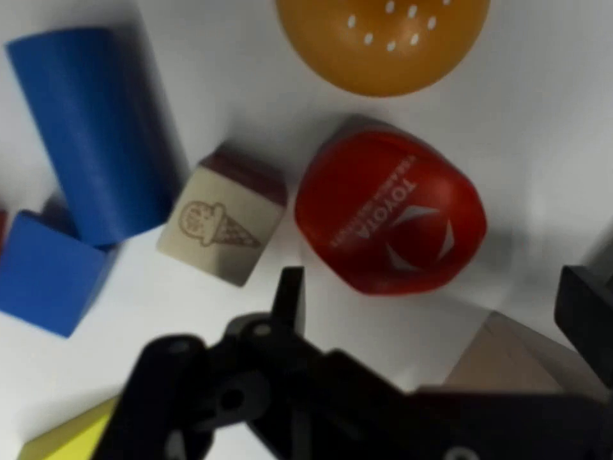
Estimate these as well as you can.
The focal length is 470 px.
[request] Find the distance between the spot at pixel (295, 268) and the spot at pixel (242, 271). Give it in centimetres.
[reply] 1.7 centimetres
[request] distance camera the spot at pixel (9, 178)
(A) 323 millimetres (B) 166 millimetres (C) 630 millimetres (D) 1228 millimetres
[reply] B
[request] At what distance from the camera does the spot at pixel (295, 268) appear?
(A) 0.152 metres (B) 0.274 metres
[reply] A
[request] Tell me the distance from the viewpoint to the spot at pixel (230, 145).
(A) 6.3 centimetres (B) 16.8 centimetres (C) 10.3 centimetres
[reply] B
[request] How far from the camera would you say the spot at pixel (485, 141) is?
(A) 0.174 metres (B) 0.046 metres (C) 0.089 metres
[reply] A
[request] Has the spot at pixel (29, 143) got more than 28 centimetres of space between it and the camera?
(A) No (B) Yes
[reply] A
